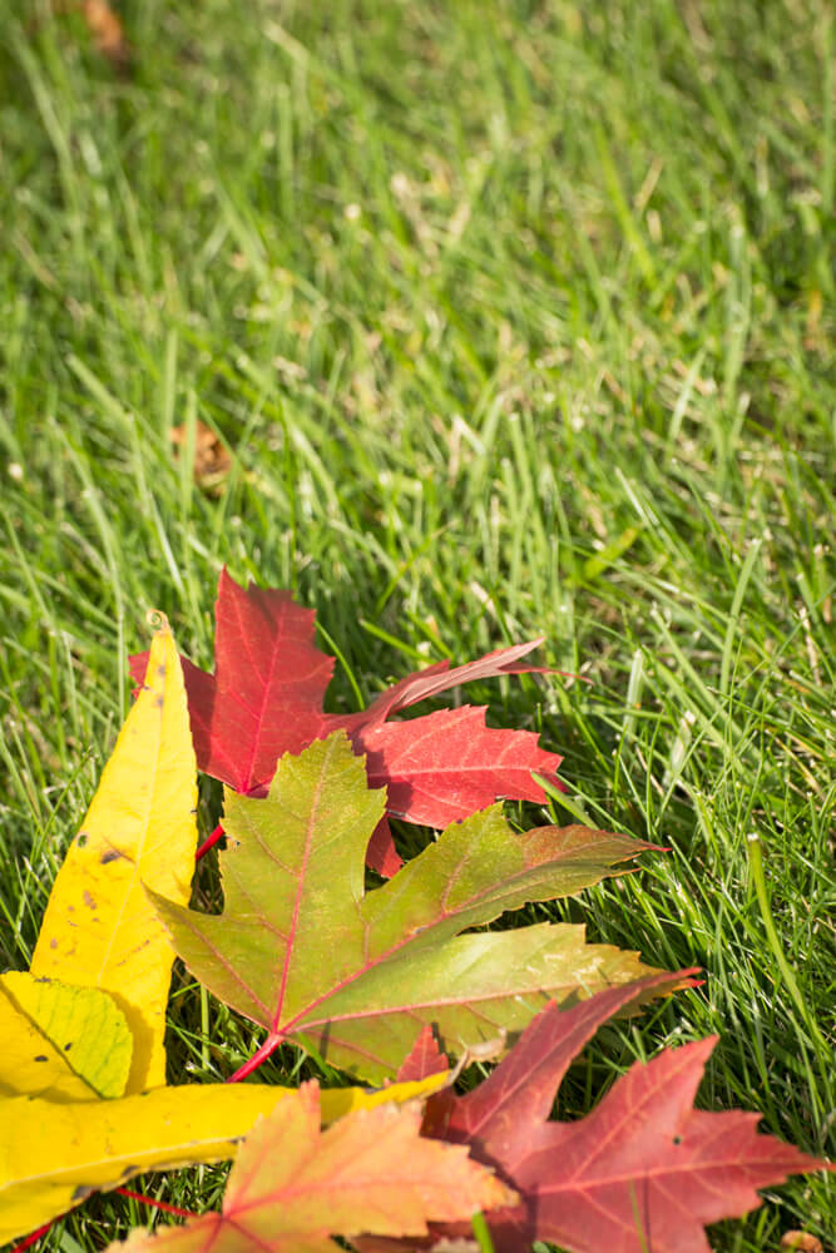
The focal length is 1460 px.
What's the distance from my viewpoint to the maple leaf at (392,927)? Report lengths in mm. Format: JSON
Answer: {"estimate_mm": 263}
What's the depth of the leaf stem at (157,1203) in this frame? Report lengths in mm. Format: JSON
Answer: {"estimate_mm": 239}
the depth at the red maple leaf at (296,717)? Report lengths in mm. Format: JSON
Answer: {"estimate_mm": 303}
